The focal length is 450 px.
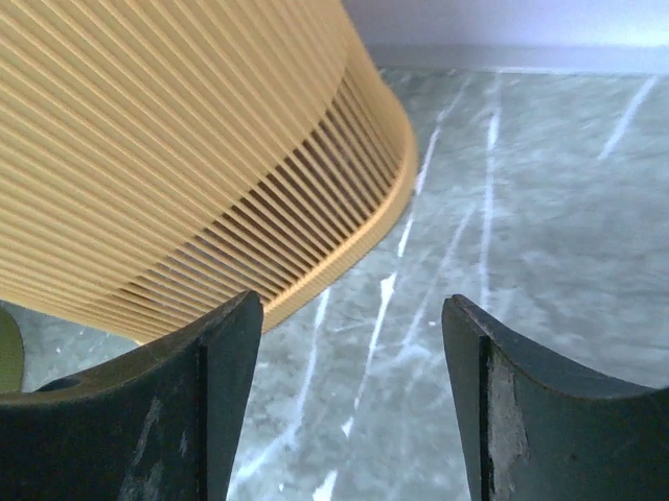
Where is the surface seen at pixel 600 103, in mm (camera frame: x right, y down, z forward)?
(164, -90, 265)

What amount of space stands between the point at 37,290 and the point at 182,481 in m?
0.158

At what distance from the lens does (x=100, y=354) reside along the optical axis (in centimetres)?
34.7

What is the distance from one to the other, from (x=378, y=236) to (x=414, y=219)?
0.99 inches

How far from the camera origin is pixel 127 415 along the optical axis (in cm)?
7.1

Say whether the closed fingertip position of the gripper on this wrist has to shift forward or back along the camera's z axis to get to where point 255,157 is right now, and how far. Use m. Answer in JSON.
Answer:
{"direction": "forward", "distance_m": 0.050}

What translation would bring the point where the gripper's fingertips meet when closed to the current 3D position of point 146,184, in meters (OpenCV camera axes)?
(-0.078, -0.044, 0.032)

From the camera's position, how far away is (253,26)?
164 mm

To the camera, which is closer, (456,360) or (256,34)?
(456,360)

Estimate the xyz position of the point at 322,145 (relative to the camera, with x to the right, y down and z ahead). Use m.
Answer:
(-0.005, -0.050, 0.218)

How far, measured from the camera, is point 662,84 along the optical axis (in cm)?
25.5

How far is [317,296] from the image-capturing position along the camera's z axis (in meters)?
0.295

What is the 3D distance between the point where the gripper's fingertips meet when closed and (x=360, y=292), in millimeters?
135

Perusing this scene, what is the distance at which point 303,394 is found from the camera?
27.5 cm

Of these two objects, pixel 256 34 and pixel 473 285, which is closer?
pixel 256 34

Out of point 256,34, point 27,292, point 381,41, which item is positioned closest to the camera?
point 256,34

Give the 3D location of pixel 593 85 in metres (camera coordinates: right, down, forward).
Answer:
(0.163, -0.104, 0.271)

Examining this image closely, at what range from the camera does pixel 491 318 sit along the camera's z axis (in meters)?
0.113

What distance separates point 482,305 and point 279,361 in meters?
0.129

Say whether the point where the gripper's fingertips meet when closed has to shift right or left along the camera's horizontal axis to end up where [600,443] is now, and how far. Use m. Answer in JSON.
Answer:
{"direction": "right", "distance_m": 0.024}

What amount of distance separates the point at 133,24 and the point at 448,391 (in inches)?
8.52

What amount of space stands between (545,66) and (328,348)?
0.760ft

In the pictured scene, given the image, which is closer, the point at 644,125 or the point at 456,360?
the point at 456,360

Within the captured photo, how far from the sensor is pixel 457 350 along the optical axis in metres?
0.122

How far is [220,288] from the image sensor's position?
0.825 ft

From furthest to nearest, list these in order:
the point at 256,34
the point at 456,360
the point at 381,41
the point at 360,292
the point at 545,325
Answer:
the point at 381,41, the point at 360,292, the point at 545,325, the point at 256,34, the point at 456,360

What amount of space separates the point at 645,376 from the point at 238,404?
19.7 cm
